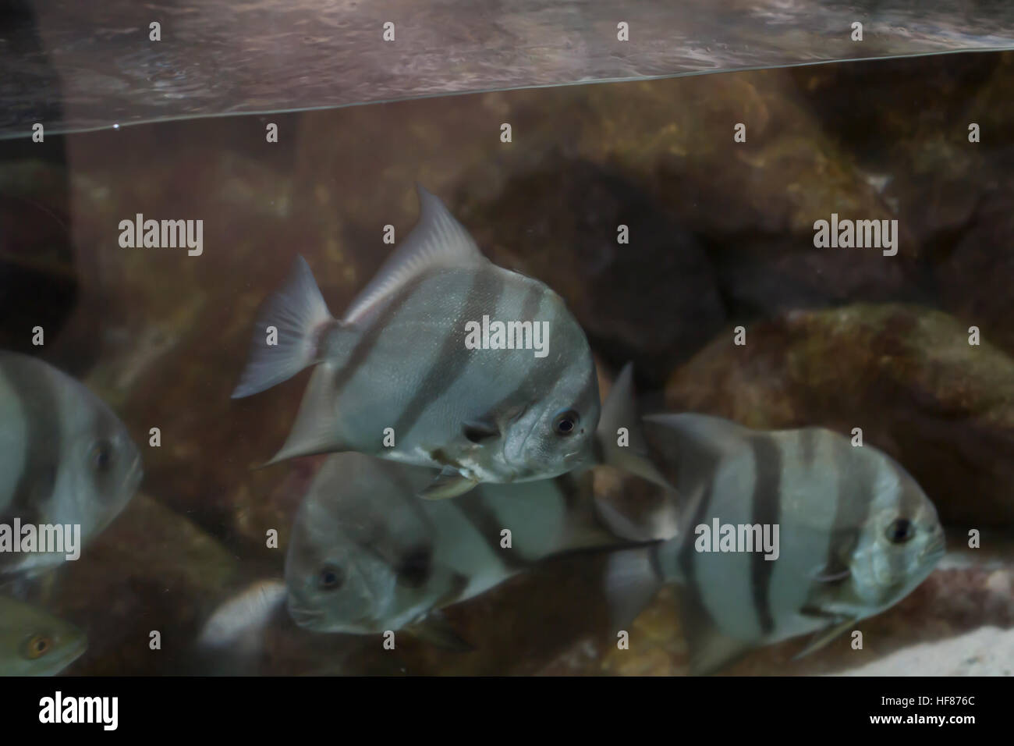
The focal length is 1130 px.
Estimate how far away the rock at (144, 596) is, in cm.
102.6
